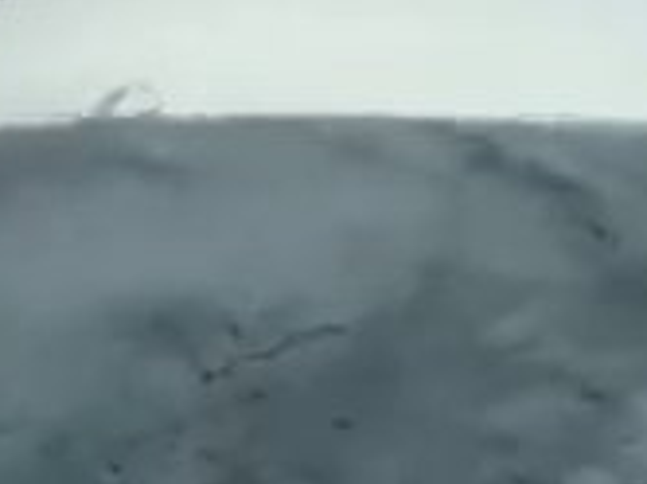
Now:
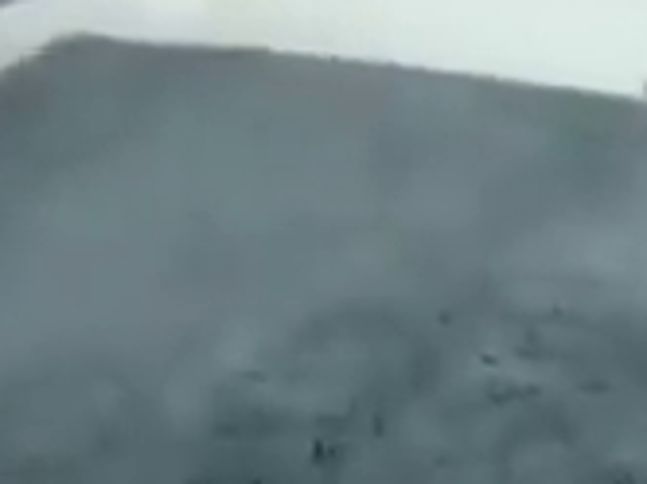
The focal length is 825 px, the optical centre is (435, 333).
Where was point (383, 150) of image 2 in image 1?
out of view
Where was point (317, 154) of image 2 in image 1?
out of view
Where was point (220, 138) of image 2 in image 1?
out of view
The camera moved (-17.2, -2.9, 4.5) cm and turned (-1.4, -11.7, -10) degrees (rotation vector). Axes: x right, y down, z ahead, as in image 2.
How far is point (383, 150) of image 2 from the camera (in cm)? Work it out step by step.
In image 1: out of view, so can't triangulate
Depth by eye ~ 31.0 cm
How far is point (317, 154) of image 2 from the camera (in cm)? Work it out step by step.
In image 1: out of view, so can't triangulate
Depth by eye ~ 30.7 cm
